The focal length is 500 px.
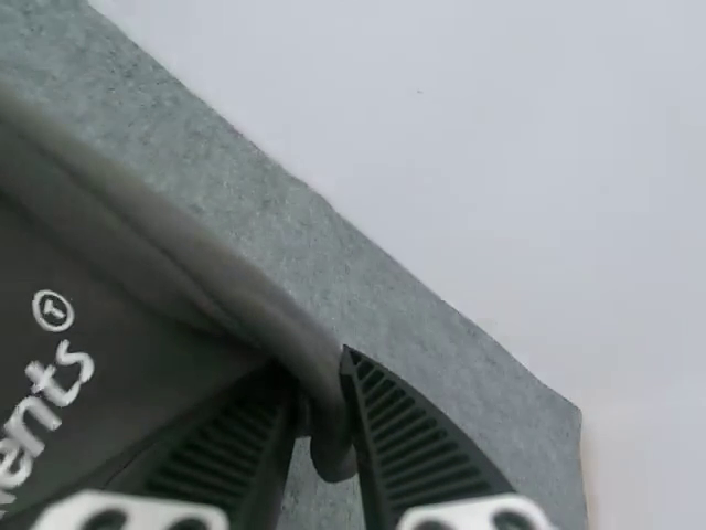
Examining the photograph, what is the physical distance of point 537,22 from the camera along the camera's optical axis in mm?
325

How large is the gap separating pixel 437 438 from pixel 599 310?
447 millimetres

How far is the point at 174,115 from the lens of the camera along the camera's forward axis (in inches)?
13.52

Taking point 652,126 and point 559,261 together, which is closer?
point 652,126

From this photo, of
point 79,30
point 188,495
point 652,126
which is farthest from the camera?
point 652,126

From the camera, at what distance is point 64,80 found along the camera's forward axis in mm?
297

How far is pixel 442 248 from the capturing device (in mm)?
455

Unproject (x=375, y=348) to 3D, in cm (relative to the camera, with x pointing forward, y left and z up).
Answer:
(38.0, -0.9, -6.3)

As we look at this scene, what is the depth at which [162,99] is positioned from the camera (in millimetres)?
342

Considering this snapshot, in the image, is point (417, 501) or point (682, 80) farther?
point (682, 80)

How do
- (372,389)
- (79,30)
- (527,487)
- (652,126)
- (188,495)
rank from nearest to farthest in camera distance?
(188,495) → (372,389) → (79,30) → (652,126) → (527,487)

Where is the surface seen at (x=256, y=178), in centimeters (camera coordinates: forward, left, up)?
(37.1, 8.0, 6.5)

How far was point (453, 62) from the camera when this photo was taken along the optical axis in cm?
34.6

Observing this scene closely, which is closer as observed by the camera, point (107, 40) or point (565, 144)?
point (107, 40)

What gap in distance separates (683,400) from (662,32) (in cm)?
42.2

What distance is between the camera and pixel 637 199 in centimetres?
39.5

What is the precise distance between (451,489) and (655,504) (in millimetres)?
605

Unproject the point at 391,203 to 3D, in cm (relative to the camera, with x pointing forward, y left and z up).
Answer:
(42.9, -2.4, 5.4)

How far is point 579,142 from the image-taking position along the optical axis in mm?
371

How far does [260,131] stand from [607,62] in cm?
25.4

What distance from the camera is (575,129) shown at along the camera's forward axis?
0.365 meters

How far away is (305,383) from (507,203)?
337 mm

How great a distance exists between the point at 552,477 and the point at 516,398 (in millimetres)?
76
